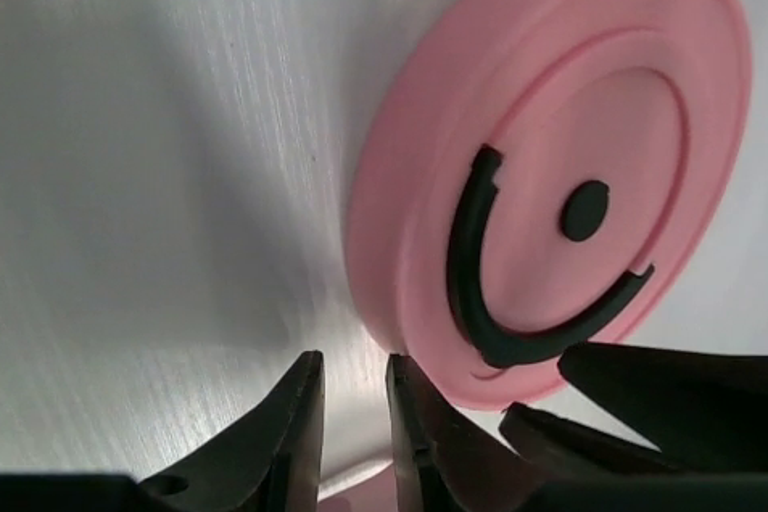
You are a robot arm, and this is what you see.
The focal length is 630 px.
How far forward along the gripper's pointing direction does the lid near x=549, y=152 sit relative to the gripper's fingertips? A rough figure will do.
4 cm.

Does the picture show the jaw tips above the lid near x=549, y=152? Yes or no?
No.

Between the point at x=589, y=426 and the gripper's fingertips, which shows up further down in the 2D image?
The point at x=589, y=426.

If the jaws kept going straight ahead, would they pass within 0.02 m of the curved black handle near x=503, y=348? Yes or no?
No.

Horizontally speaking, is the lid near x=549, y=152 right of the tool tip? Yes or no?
Yes.

